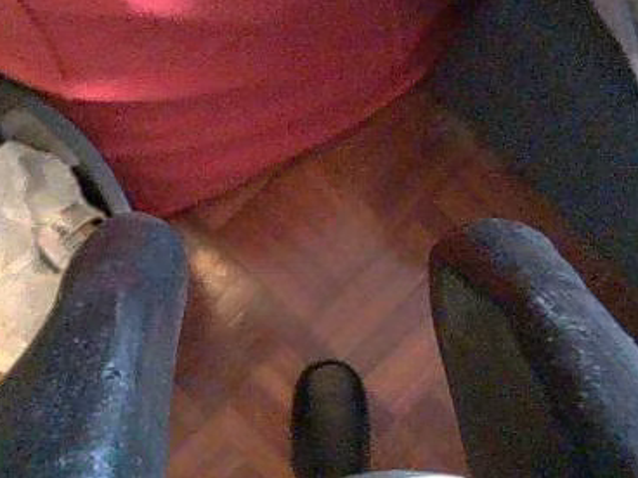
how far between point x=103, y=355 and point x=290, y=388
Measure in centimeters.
60.1 cm
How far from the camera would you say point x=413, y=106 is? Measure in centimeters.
69.3 cm
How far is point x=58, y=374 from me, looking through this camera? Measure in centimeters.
6.3 cm
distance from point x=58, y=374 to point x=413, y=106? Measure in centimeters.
65.7 cm
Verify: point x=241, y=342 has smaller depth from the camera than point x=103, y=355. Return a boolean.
false
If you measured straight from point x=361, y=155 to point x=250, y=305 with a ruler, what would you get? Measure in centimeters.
18.4 cm
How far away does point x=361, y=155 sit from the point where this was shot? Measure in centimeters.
68.8 cm
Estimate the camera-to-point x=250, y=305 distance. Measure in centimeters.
66.2 cm
